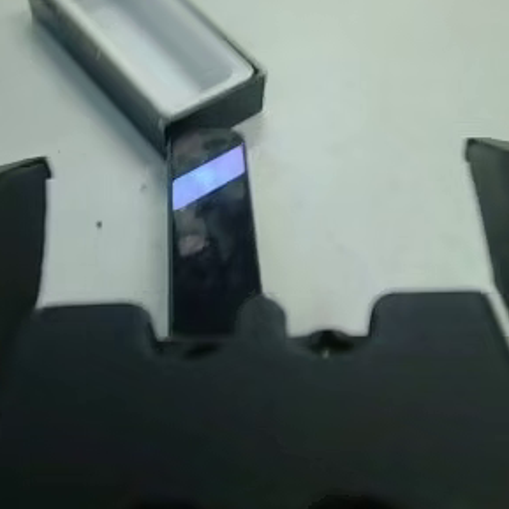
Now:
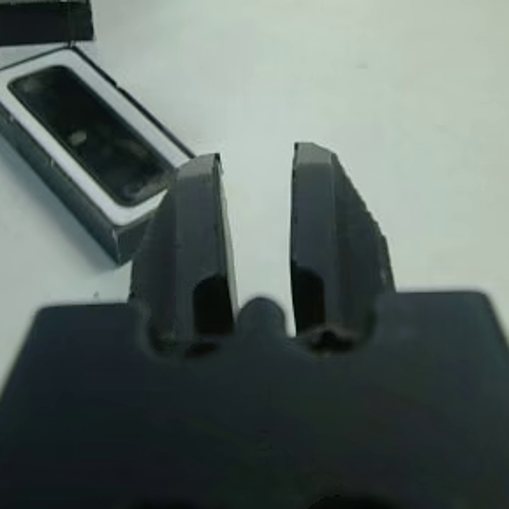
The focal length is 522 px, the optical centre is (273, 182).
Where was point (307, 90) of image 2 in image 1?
out of view
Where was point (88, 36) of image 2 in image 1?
out of view
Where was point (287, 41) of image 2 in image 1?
out of view
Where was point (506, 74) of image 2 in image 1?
out of view
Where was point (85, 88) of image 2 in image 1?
out of view
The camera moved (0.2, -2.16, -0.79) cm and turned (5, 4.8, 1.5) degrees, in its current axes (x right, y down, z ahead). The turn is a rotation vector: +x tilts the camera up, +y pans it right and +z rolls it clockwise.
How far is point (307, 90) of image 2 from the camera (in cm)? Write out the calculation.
Same point in image 1: out of view, so can't triangulate
Depth ~ 29.3 cm
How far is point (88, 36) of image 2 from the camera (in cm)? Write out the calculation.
Same point in image 1: out of view, so can't triangulate
Depth ~ 28.7 cm
